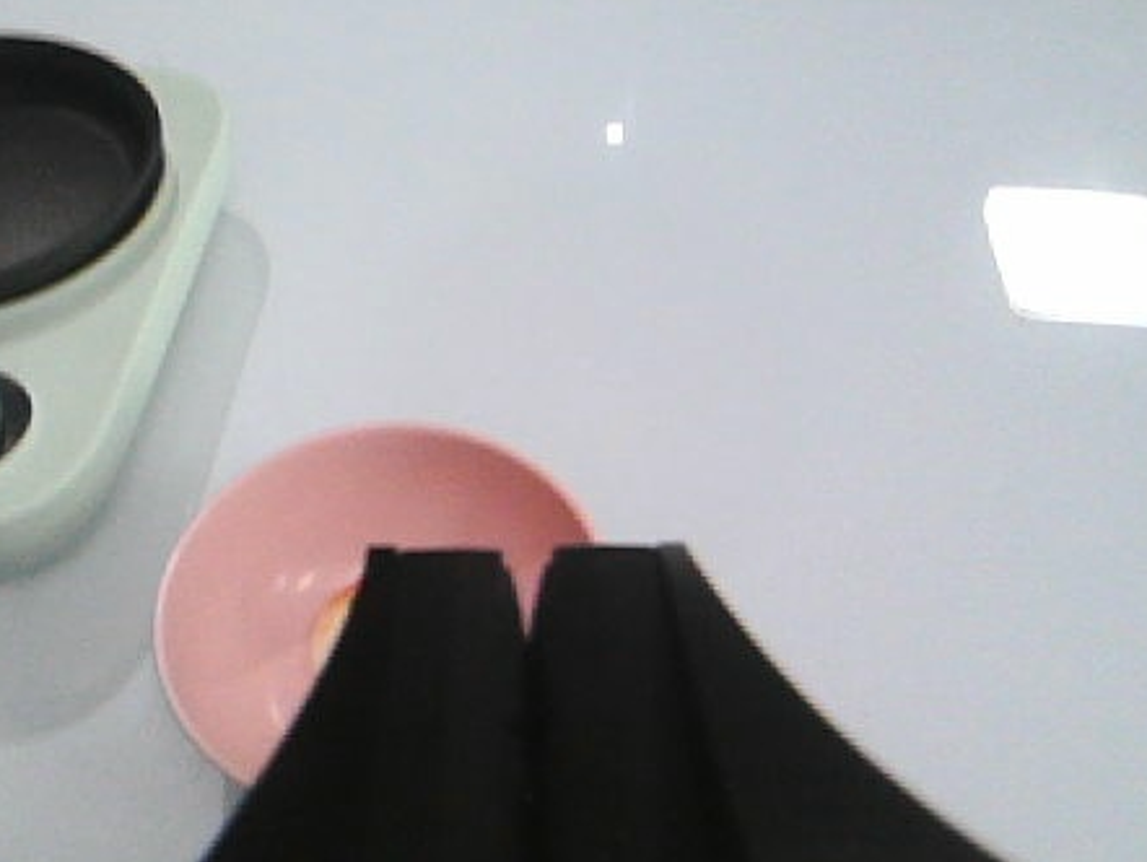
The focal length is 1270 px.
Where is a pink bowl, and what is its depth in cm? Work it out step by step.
Position in the image: (265, 567)
Edge pixels: (164, 676), (526, 463)
Apparent size = sqrt((526 - 164)^2 + (676 - 463)^2) = 420 px
Real size ≈ 13.0 cm
Distance = focal length * real size / apparent size = 1270 * 13.0 / 420 = 39.3 cm
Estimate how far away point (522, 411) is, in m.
0.515
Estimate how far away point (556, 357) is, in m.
0.537
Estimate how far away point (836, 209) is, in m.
0.610
